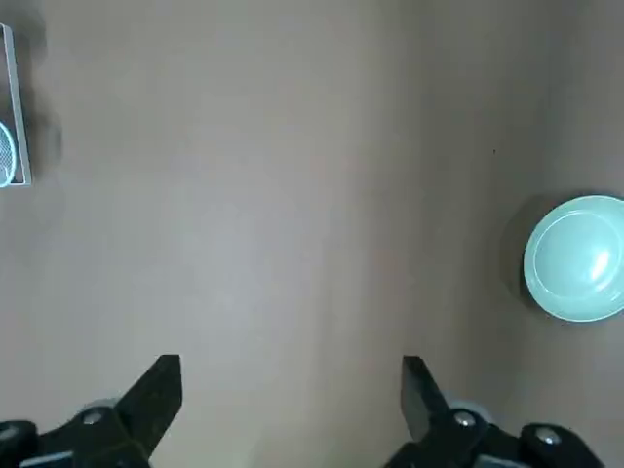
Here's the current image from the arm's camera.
- distance from camera to point (55, 191): 585 millimetres
- straight-line distance point (466, 16) to point (55, 191): 673 millimetres
- point (460, 96)–point (350, 266) distance: 306 millimetres
- point (32, 90) camera depth: 560 millimetres
- measured depth of point (466, 16): 542 millimetres
